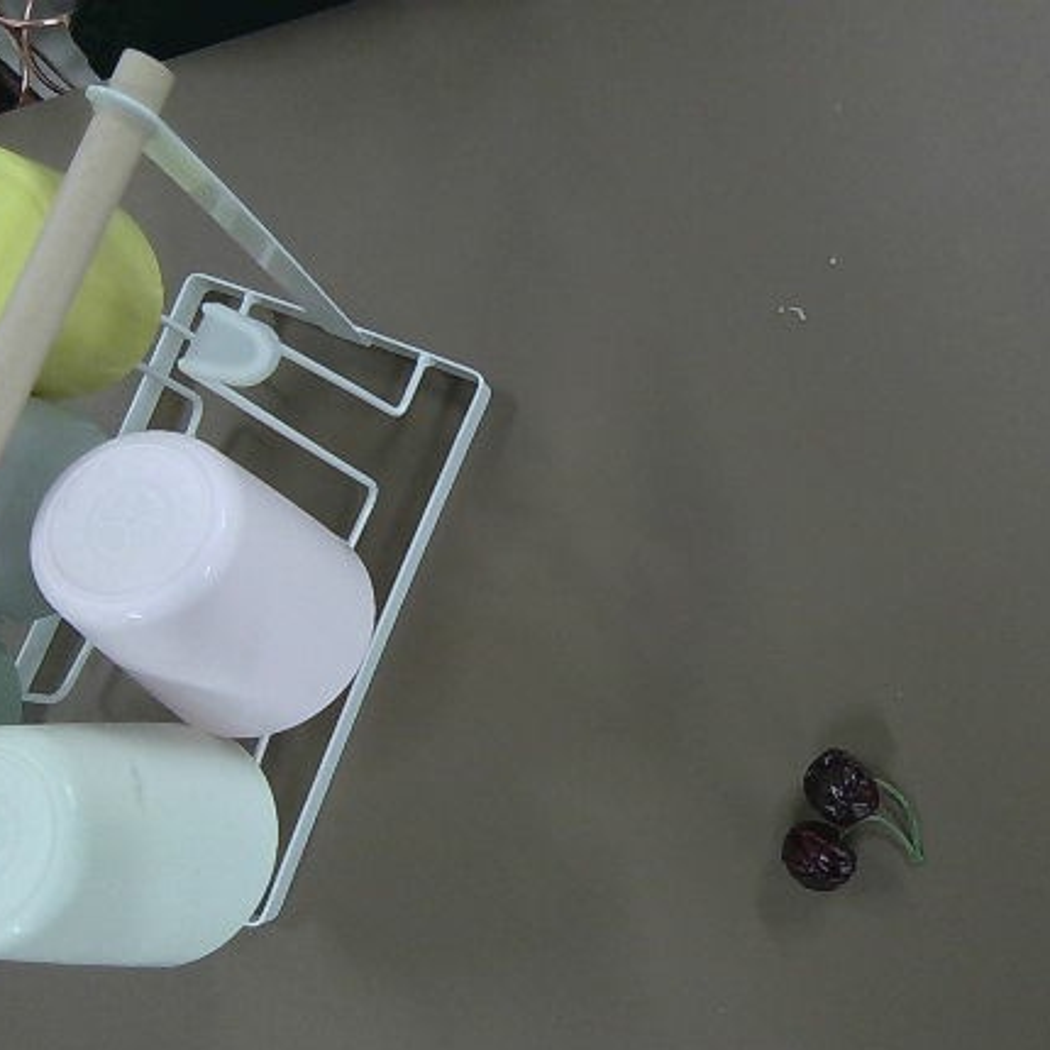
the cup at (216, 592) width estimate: 6.2 centimeters.
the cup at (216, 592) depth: 29.2 centimeters.
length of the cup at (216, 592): 9.8 centimeters.
